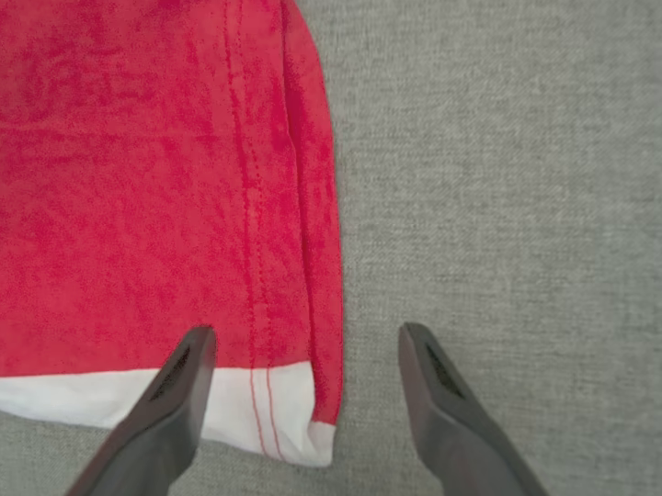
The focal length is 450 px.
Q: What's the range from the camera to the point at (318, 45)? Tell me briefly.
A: 0.145 m or so.
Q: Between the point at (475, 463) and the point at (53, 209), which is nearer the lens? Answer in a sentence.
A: The point at (475, 463) sits closer.
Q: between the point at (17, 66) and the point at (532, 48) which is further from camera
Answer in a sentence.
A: That would be the point at (17, 66).
